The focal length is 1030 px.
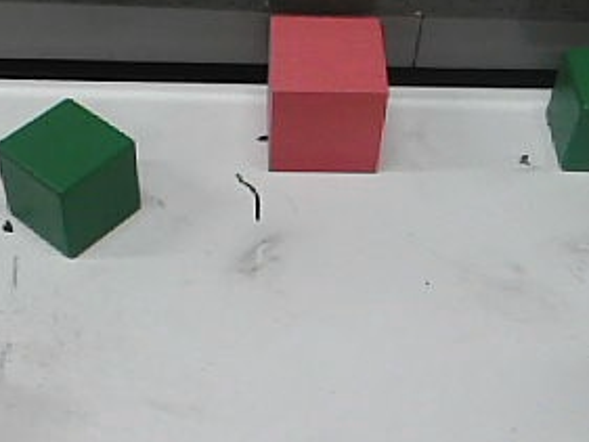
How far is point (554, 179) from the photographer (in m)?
0.558

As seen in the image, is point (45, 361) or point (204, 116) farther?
point (204, 116)

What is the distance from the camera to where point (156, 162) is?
0.553m

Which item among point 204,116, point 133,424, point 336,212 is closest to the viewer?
point 133,424

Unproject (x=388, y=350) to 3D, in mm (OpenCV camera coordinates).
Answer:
(44, 60, 480)

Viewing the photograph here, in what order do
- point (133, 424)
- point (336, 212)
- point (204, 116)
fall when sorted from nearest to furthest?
point (133, 424) < point (336, 212) < point (204, 116)

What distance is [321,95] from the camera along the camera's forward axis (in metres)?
0.509

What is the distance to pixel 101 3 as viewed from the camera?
0.552m

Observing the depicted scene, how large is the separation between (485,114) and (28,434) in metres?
0.306

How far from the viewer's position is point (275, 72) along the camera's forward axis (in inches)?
20.29

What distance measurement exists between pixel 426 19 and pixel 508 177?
0.328 feet

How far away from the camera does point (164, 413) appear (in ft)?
1.491

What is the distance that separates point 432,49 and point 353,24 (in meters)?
0.072

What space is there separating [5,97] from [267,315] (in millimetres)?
209

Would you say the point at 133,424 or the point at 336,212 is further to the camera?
the point at 336,212

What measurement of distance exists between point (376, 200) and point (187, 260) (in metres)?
0.106

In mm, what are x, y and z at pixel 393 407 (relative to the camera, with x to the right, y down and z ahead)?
(44, 83, 461)

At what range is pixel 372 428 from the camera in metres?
0.454

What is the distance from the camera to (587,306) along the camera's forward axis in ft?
1.651

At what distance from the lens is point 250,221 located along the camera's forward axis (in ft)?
1.736

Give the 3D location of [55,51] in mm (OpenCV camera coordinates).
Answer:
(-138, -98, 590)

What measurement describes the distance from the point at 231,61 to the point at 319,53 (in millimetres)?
88
